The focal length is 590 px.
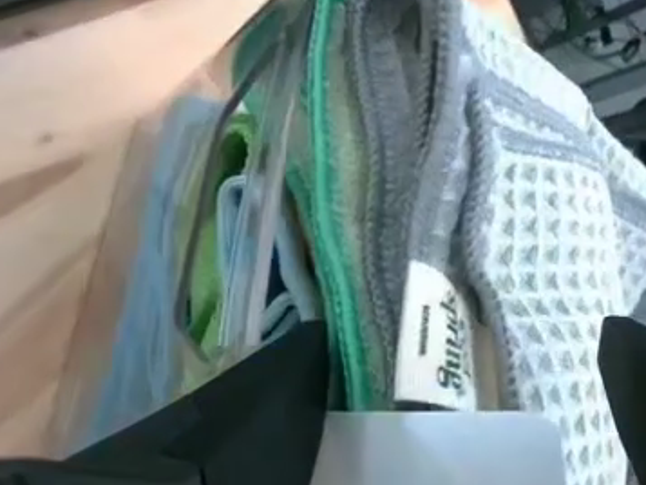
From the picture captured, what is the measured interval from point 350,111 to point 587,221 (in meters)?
0.07

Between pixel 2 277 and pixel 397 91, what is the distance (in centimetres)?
12.3

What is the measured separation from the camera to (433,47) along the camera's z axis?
0.11 metres

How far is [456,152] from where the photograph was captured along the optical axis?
4.32 inches

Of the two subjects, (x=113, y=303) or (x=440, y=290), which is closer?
(x=440, y=290)

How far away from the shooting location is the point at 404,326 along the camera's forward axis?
0.09 m

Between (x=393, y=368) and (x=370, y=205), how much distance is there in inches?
1.12

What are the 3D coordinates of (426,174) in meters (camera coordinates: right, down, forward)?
(0.019, -0.012, 0.104)

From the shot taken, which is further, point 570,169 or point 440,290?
point 570,169

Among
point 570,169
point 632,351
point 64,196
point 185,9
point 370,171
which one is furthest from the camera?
point 185,9

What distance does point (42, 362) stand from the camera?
0.17 m

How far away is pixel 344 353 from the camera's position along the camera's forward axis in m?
0.10

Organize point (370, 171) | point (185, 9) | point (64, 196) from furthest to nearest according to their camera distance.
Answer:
point (185, 9)
point (64, 196)
point (370, 171)

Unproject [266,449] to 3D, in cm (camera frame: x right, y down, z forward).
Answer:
(-0.7, 2.6, 7.6)

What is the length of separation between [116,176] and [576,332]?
14.9 cm

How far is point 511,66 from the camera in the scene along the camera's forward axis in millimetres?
135

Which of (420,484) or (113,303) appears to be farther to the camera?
(113,303)

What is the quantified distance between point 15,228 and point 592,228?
0.16m

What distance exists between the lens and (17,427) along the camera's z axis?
0.17 metres

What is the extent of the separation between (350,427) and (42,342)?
11.6cm

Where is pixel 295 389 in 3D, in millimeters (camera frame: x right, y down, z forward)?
(-4, 21, 86)

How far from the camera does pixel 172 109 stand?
19.9cm

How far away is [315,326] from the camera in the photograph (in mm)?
102
